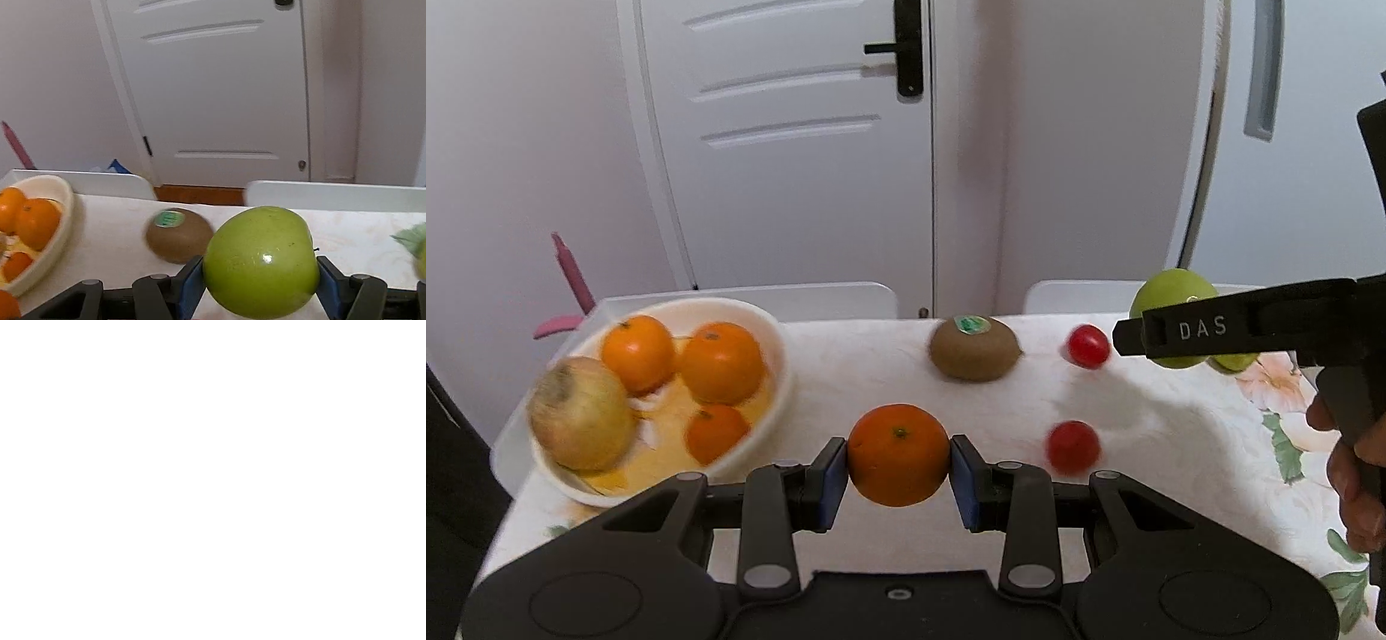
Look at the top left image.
<question>For a two-finger grasp, how wide is the big green apple at pixel x=262, y=260, in cm? Leave out the unit.</question>
<answer>4.3</answer>
<question>How far away from the viewer does the big green apple at pixel x=262, y=260 sit, in cm? Leave out the unit.</question>
<answer>10.7</answer>
